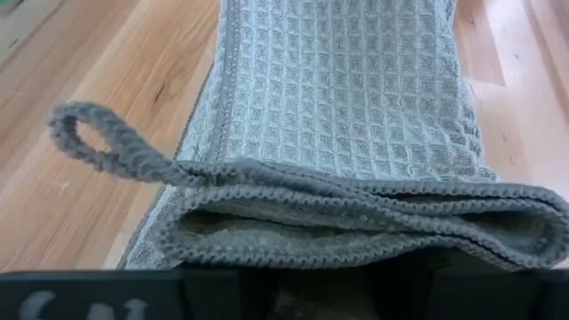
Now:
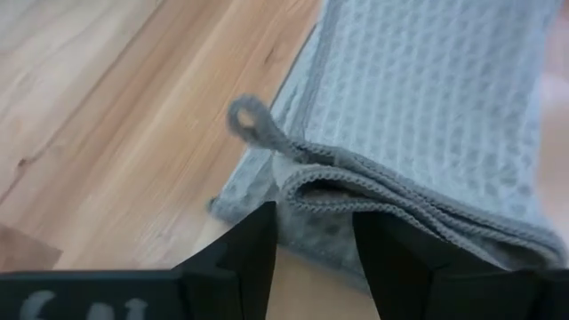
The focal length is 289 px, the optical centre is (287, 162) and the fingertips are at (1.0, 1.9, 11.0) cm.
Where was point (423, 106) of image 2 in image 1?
[353, 115]
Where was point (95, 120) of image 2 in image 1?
out of view
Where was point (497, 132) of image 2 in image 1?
[437, 125]
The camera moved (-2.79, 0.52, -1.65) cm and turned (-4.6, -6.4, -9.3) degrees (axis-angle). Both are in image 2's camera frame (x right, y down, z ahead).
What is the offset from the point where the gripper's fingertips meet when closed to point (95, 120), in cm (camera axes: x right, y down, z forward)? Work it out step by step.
In image 1: out of view, so can't triangulate
Depth ≈ 12.7 cm
Right of the camera = (x - centre x) × depth / focal length = (95 - 287) × 12.7 / 289 = -8.4 cm
Down from the camera = (y - centre y) × depth / focal length = (120 - 162) × 12.7 / 289 = -1.8 cm
From the fingertips = (right, down, depth) - fingertips = (-8.4, -1.8, 12.7) - (1.0, 1.9, 11.0) = (-9.4, -3.7, 1.7) cm
Would the fingertips close on that exact spot? no
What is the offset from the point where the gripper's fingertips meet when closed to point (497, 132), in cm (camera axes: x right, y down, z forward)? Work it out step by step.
In image 1: (437, 125)
Lens distortion: small
Without the rotation = (437, 125) rotated by (4.6, 6.4, 9.3) degrees = (489, 127)
Disparity in x = 489 - 497 = -8 px, too small to triangulate
Depth ≈ 14.6 cm
Right of the camera ≈ 10.8 cm
Down from the camera ≈ -1.5 cm
From the fingertips = (right, down, depth) - fingertips = (10.8, -1.5, 14.6) - (1.0, 1.9, 11.0) = (9.8, -3.4, 3.6) cm
Would the fingertips close on that exact spot? no
